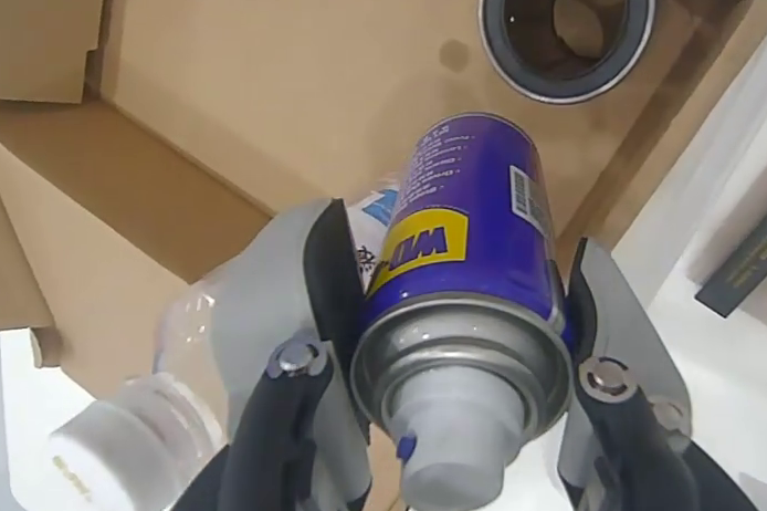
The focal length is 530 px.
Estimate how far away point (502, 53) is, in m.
0.159
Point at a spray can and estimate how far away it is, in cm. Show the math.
Location: (462, 367)
Edges: (365, 326), (561, 303)
Apparent span = sqrt((561 - 365)^2 + (326 - 303)^2) = 197 px
True span ≈ 3.9 cm
Distance = focal length * true span / apparent span = 530 * 3.9 / 197 = 10.5 cm
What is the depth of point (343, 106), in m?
0.263
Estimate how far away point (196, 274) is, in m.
0.261
